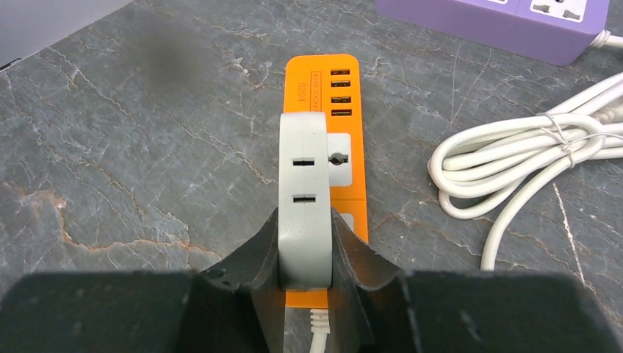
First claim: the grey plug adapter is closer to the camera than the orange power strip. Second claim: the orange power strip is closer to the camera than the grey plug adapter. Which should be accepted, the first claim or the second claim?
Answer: the first claim
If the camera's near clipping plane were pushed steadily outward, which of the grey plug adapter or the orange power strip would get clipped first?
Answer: the grey plug adapter
